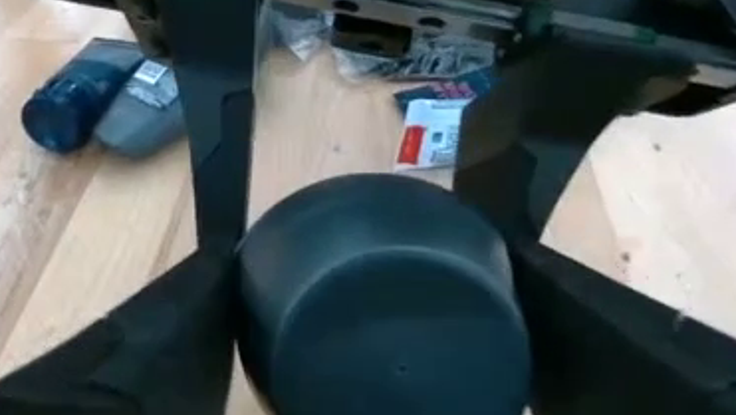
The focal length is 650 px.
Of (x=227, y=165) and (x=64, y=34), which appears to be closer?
(x=227, y=165)

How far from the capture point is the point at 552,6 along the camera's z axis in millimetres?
145

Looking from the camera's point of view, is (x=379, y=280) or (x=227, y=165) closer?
(x=379, y=280)

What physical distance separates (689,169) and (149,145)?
0.836ft

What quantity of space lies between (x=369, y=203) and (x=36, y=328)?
0.613ft

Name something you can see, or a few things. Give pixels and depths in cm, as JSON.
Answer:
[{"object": "rounded cap", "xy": [385, 328], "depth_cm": 8.1}, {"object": "blue bottle", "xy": [82, 112], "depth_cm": 27.9}]

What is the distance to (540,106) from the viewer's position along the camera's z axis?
0.14 m

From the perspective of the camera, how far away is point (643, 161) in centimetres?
32.8

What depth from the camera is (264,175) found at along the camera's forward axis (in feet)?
0.97

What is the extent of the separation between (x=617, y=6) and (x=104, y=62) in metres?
0.25

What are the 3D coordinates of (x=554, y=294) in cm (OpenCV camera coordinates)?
(2.4, 1.1, 9.0)

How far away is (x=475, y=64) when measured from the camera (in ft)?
1.16

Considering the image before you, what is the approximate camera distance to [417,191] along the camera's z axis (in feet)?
0.31

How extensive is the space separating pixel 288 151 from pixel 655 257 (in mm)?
165

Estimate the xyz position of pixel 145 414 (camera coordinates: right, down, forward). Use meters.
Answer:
(-0.021, 0.020, 0.062)

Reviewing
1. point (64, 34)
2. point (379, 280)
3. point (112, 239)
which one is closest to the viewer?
point (379, 280)

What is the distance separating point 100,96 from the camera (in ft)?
0.94

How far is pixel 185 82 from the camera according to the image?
0.13m
